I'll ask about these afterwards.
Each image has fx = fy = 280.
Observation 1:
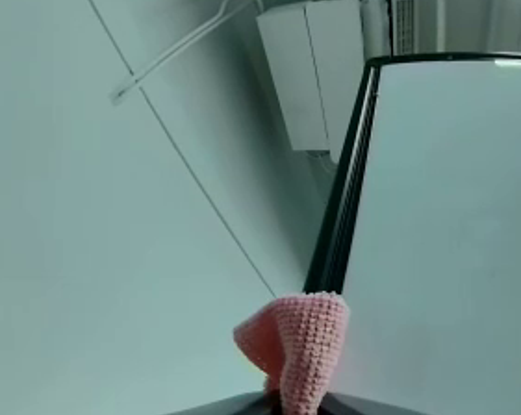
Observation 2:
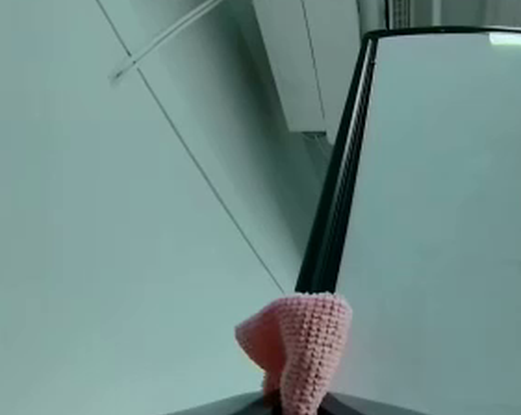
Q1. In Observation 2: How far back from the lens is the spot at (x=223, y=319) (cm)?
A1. around 153.9 cm

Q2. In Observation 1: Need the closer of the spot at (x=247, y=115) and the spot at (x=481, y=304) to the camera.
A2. the spot at (x=481, y=304)

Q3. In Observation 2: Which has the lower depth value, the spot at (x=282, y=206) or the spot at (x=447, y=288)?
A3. the spot at (x=447, y=288)

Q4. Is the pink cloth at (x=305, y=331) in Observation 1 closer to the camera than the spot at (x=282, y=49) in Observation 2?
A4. yes

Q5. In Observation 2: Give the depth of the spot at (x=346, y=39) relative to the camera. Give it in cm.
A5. around 134.7 cm

